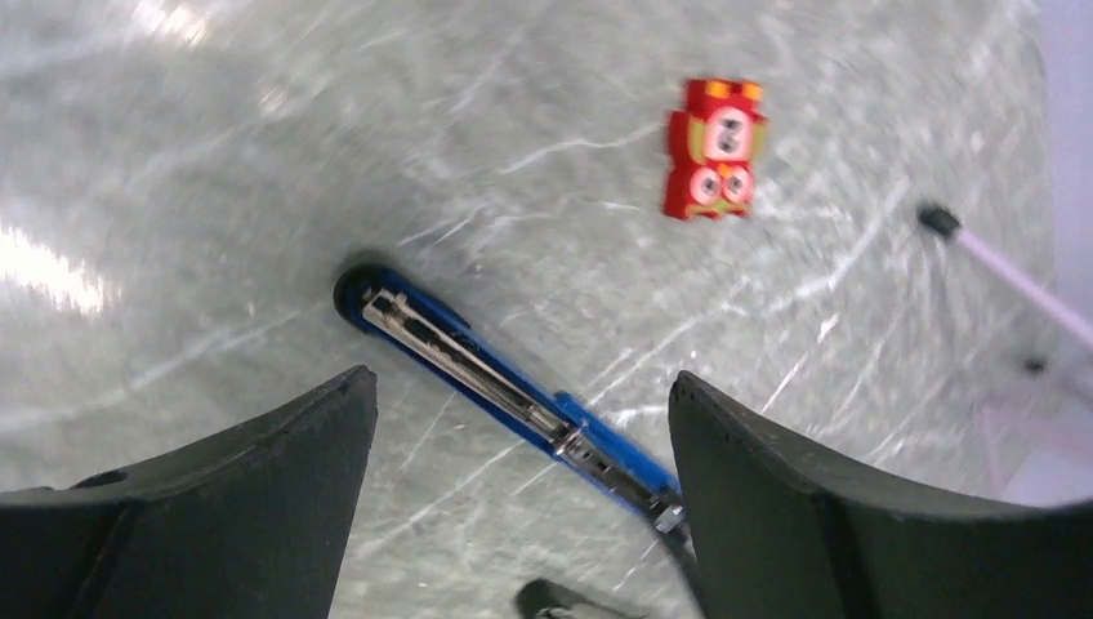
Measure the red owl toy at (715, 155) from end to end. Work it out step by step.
Actual span ≈ 6.8 cm
Edge pixels: (711, 217), (720, 79)
Apparent span = sqrt((720 - 711)^2 + (217 - 79)^2) = 138 px
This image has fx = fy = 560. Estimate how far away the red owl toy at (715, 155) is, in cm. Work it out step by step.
Depth = focal length * actual span / apparent span = 560 * 6.8 / 138 = 27.6 cm
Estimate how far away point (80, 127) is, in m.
0.175
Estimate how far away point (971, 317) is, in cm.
53.9
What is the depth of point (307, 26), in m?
0.196
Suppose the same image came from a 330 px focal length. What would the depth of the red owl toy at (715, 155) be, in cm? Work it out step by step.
Depth = focal length * actual span / apparent span = 330 * 6.8 / 138 = 16.3 cm
